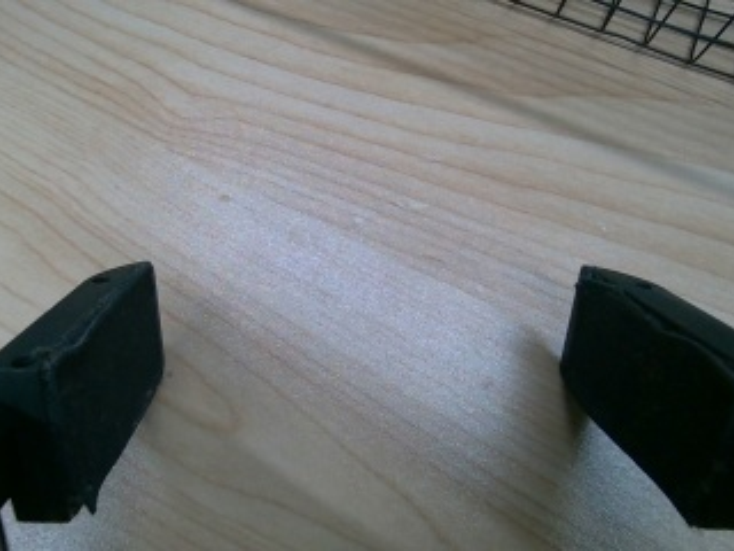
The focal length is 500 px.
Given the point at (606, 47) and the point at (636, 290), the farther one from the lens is the point at (606, 47).
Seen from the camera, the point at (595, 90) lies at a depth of 14.2 cm.
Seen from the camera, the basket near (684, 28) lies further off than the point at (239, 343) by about 5.5 cm.
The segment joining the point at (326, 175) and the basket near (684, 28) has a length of 11.9 cm.
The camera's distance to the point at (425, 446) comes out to 9.6 cm.
